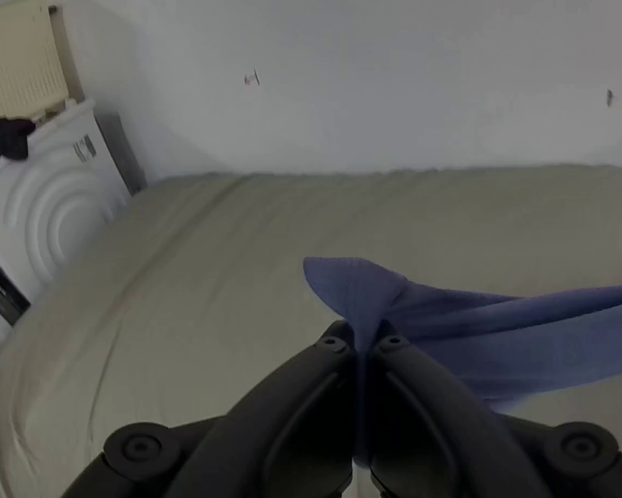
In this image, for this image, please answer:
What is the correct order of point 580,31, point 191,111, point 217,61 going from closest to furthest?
point 580,31
point 217,61
point 191,111

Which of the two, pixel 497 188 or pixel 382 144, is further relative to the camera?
pixel 382 144

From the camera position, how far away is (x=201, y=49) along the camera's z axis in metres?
0.71

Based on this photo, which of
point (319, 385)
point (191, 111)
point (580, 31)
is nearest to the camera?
point (319, 385)

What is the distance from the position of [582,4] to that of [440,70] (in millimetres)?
410

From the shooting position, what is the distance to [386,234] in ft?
1.85

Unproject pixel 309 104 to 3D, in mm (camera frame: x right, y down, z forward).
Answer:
(-12, -376, 748)

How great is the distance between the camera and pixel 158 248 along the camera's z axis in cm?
67.3

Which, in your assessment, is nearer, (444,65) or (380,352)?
(380,352)

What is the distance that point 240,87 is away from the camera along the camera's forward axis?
0.77 meters

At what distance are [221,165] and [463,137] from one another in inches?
29.95

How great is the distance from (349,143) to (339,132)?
42mm

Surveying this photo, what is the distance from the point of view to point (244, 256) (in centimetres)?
60.0

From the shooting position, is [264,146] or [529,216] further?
[264,146]

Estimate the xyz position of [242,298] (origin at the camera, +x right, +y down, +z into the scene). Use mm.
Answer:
(-117, 87, 524)

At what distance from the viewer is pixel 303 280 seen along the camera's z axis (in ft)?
1.73

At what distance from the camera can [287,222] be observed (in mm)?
655

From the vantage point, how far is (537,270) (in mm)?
410

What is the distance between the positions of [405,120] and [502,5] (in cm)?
37.9

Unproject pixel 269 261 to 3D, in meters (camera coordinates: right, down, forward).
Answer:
(-0.078, 0.025, 0.577)

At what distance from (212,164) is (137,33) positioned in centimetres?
51.5

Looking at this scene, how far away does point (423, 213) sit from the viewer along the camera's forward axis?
584 mm

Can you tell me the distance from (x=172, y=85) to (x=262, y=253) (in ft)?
2.15
